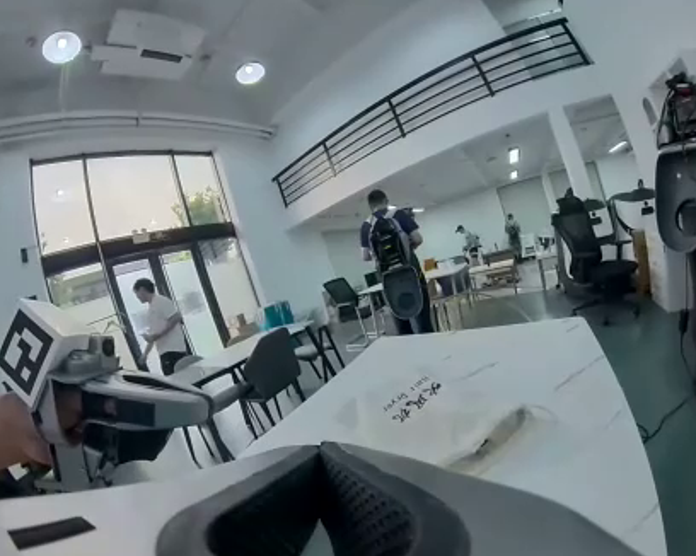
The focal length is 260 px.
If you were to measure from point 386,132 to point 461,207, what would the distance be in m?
3.147

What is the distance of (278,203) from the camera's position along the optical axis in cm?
583.3

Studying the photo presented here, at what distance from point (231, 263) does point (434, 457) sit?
17.028 ft

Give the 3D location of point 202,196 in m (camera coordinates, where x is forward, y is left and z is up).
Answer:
(4.653, 2.860, 1.694)

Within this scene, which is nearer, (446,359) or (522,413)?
(522,413)

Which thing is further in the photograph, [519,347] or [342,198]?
[342,198]

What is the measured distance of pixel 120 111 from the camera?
9.499 feet

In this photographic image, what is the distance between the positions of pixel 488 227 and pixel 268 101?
5.832 meters

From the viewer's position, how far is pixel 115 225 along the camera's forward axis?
127.82 inches

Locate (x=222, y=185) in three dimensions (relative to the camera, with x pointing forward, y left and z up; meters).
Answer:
(4.949, 2.557, 2.002)

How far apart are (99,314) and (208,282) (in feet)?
6.405

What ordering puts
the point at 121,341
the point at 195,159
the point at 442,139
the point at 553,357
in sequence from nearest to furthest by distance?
1. the point at 553,357
2. the point at 121,341
3. the point at 442,139
4. the point at 195,159

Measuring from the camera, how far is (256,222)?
206.72 inches

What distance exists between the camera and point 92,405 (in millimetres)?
131

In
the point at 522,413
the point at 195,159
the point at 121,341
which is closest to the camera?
the point at 522,413

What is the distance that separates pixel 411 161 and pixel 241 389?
409.8 centimetres

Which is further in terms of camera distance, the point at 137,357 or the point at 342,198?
the point at 342,198

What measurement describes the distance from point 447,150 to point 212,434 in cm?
457.8

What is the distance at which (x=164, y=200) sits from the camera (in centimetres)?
402.4

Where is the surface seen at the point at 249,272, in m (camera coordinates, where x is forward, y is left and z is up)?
(5.059, 1.996, 0.152)

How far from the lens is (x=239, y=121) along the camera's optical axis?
4.880m

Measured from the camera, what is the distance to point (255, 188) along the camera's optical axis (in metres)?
5.409

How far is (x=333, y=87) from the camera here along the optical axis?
457.8cm
